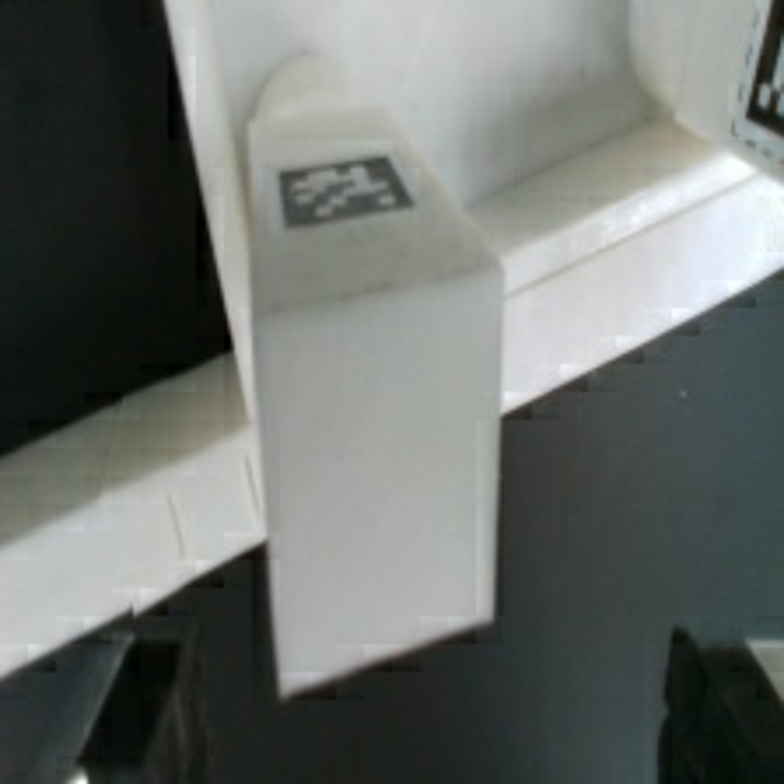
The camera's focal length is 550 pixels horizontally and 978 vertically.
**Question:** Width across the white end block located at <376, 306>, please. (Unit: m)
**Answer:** roughly 0.030 m

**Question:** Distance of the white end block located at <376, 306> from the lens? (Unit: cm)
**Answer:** I'd say 6.5 cm.

